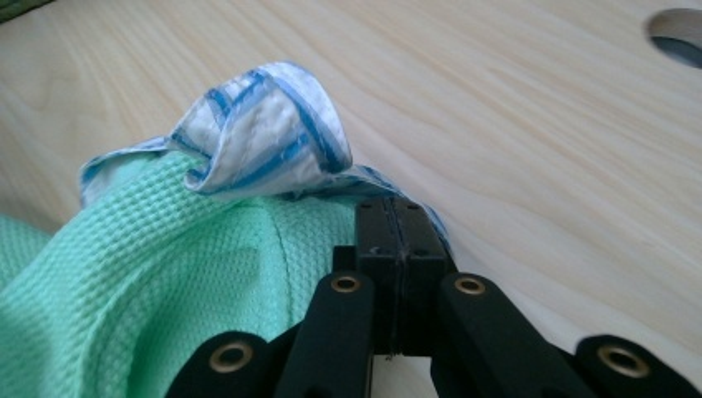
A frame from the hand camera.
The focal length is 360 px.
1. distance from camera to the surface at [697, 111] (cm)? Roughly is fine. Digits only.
16
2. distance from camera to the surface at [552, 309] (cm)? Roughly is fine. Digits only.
13
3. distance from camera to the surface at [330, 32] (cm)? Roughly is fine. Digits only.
20
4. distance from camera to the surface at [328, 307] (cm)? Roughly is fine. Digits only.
6
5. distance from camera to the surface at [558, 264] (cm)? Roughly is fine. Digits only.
13
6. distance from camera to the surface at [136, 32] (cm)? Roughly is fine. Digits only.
21
